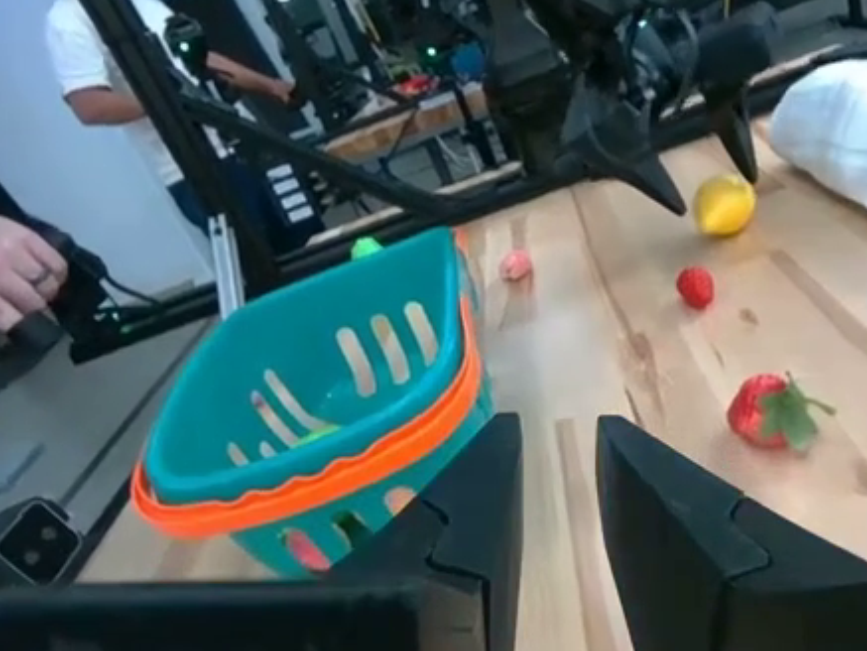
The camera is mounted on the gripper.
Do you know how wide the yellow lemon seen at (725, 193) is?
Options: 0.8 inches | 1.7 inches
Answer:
1.7 inches
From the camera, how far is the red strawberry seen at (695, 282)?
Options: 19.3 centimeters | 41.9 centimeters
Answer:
41.9 centimeters
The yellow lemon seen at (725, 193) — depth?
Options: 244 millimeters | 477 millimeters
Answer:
477 millimeters
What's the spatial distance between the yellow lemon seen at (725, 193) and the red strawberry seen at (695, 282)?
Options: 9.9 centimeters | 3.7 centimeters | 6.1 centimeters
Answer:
9.9 centimeters
